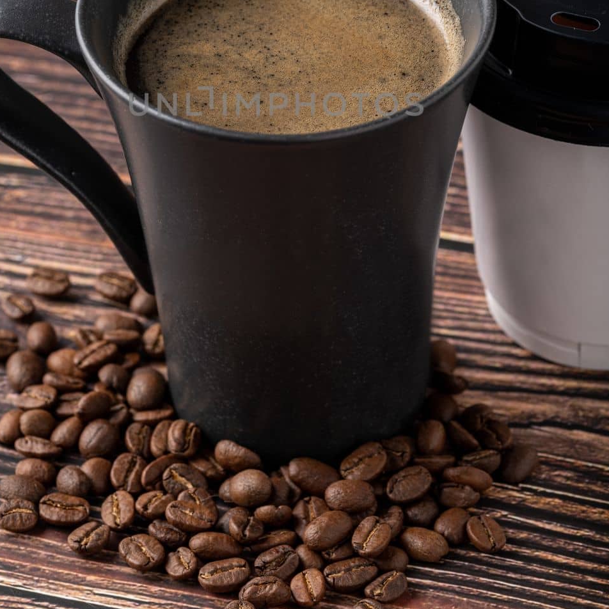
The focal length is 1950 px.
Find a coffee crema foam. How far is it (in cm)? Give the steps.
Location: (286, 36)
Endpoints: (114, 42), (461, 32)
Span in pixels = √((461 - 114)² + (42 - 32)²) = 347 px
True span ≈ 8.0 cm
Distance from the camera = focal length · true span / span in pixels = 1950 · 8.0 / 347 = 45.0 cm
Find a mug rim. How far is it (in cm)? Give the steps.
Location: (286, 139)
Endpoints: (77, 32), (495, 16)
Span in pixels = √((495 - 77)² + (32 - 16)²) = 418 px
True span ≈ 8.8 cm
Distance from the camera = focal length · true span / span in pixels = 1950 · 8.8 / 418 = 41.1 cm
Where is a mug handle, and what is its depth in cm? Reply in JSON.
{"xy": [31, 112], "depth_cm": 45.2}
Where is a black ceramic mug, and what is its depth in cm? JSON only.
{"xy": [254, 206], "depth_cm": 40.7}
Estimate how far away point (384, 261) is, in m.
0.431
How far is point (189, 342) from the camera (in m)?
0.453
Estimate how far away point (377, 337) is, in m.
0.448
